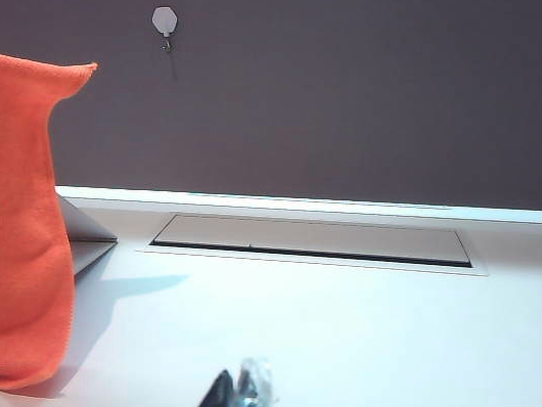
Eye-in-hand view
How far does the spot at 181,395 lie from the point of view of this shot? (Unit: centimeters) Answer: 33.9 centimeters
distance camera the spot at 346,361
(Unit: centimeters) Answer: 36.9 centimeters
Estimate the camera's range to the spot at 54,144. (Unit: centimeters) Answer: 66.7 centimeters
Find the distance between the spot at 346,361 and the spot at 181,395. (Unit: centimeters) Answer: 12.8 centimeters
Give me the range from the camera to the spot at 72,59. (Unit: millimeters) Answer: 614 millimeters
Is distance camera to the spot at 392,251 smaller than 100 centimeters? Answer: yes
